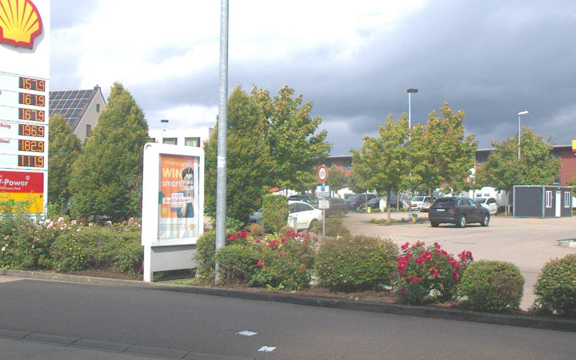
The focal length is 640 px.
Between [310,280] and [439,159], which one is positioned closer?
[310,280]

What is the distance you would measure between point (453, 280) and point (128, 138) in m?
25.3

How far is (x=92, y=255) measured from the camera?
13.3 m

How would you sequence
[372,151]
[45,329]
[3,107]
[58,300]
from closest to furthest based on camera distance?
1. [45,329]
2. [58,300]
3. [3,107]
4. [372,151]

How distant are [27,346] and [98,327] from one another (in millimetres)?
1016

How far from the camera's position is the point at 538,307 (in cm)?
890

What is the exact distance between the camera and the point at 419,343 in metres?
7.06

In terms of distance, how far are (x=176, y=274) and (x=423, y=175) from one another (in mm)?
30795

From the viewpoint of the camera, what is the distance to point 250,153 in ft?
86.7

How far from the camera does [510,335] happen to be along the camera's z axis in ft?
25.4

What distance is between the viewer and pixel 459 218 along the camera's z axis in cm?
3554

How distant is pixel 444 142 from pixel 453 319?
34309 mm

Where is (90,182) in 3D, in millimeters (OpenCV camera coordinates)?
(-10020, 133, 32291)

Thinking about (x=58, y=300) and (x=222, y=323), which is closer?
(x=222, y=323)

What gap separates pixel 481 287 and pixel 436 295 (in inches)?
29.9

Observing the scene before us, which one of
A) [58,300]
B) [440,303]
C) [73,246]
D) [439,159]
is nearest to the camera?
[440,303]

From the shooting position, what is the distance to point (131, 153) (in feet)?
105

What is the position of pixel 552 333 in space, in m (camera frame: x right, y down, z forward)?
(3.19, 1.77, 7.86)

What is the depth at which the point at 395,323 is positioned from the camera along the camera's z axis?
851 cm

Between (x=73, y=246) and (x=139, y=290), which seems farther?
(x=73, y=246)

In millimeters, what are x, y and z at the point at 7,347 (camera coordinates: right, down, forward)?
(-3117, 1775, 7011)

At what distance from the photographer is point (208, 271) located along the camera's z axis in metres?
12.9

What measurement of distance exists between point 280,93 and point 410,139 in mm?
11367
